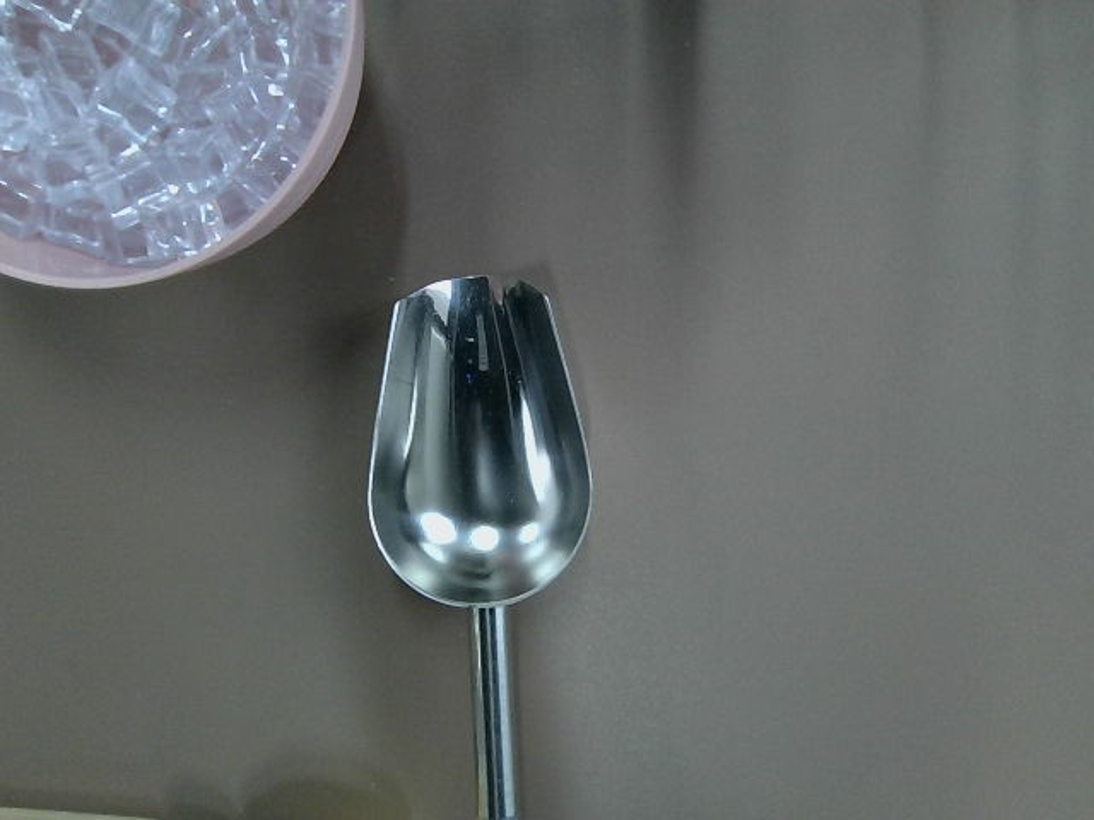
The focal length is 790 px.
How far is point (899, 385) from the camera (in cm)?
36.9
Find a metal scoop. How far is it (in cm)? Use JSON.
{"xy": [481, 486], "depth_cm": 34.8}
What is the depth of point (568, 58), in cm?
36.1
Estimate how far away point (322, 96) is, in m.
0.303
